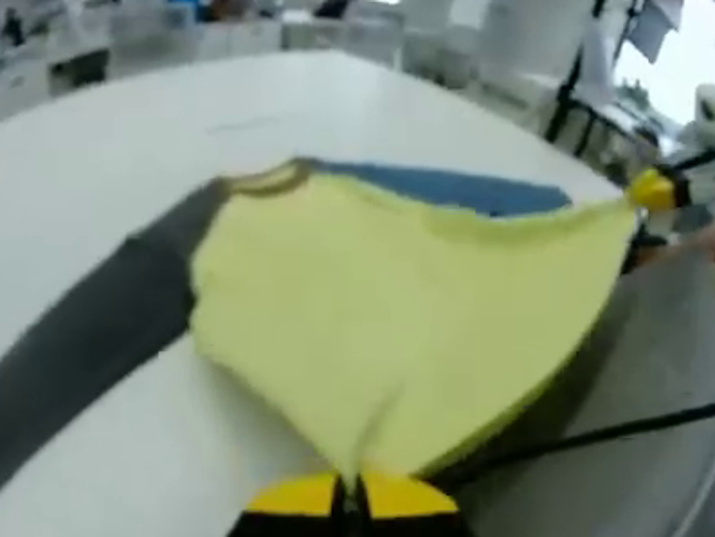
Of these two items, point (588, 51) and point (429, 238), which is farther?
point (588, 51)

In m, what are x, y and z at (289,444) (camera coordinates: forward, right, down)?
(0.230, -0.045, 0.114)

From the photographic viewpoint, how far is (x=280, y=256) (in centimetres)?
34.9

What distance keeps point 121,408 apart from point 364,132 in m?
0.575

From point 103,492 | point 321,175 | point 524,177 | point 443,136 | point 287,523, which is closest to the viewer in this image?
point 287,523

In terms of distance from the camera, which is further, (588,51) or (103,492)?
(588,51)

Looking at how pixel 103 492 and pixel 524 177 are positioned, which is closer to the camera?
pixel 103 492

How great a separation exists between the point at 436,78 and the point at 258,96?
10.429 feet

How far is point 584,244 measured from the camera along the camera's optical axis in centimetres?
29.4

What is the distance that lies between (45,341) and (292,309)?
0.223m

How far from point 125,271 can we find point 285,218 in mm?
175

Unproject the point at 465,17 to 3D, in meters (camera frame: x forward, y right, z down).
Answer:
(3.627, 1.251, -2.948)

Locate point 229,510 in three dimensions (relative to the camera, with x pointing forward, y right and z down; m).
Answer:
(0.188, -0.077, 0.144)

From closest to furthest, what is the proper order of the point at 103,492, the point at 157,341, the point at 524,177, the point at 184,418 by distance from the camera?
the point at 103,492 < the point at 184,418 < the point at 157,341 < the point at 524,177

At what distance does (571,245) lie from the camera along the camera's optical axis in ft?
0.972

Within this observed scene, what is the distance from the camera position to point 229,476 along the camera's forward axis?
0.673ft

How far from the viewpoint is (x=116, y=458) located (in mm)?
194

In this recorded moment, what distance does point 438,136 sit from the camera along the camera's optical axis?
0.705 m

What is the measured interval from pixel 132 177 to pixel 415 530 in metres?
0.530

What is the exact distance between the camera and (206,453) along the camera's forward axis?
21.3 centimetres

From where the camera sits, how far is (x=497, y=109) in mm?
3860

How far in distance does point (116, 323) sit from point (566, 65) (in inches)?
199.44

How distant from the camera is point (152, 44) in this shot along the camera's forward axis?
150.8cm
